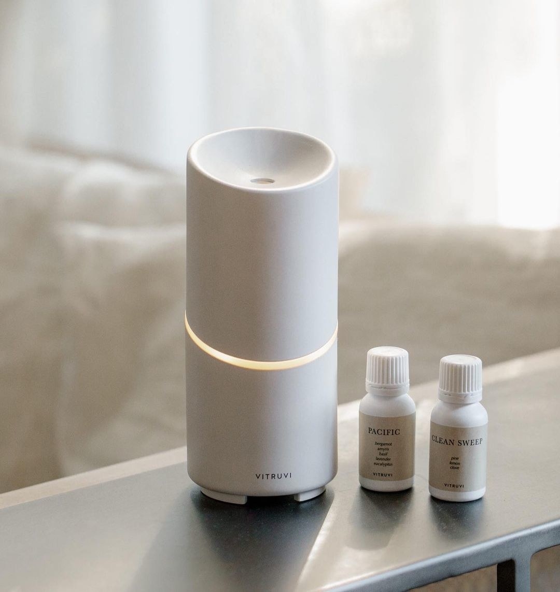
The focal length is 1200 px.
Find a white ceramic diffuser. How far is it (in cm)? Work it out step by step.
Location: (262, 314)
Edges: (262, 128), (262, 495)
Apparent span = 495 - 128 = 367 px
Real span ~ 18.3 cm
Distance from the camera = focal length * real span / apparent span = 1200 * 18.3 / 367 = 59.8 cm
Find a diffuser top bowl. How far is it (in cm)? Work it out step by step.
Location: (263, 159)
Edges: (188, 155), (335, 163)
Apparent span = sqrt((335 - 188)**2 + (163 - 155)**2) = 147 px
Real span ~ 7.5 cm
Distance from the camera = focal length * real span / apparent span = 1200 * 7.5 / 147 = 61.2 cm
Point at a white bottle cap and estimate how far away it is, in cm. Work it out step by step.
Location: (460, 379)
Edges: (460, 403), (461, 354)
Apparent span = sqrt((461 - 460)**2 + (403 - 354)**2) = 49 px
Real span ~ 2.4 cm
Distance from the camera = focal length * real span / apparent span = 1200 * 2.4 / 49 = 58.8 cm
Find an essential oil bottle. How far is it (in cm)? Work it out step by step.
Location: (458, 432)
Edges: (457, 501), (460, 355)
Apparent span = sqrt((460 - 457)**2 + (501 - 355)**2) = 146 px
Real span ~ 7.4 cm
Distance from the camera = focal length * real span / apparent span = 1200 * 7.4 / 146 = 60.8 cm
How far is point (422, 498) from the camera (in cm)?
62.2
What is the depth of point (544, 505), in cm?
61.1
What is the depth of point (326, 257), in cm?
59.7
